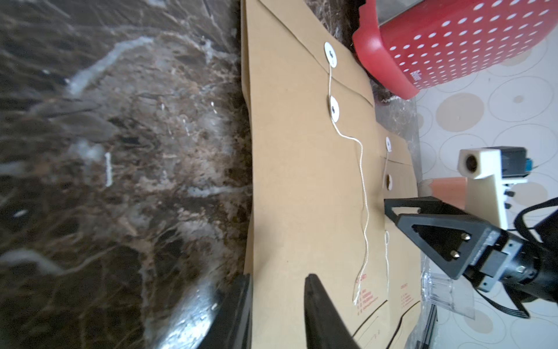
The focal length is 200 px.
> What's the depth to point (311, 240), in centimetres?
about 15.3 cm
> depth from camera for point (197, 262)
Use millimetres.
about 99 mm
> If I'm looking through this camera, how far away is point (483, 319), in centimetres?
about 54.5 cm
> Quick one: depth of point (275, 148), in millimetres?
about 134 mm
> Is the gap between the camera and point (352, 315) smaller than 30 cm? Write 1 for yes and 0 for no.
1
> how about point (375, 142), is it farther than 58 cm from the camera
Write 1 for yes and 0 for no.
0
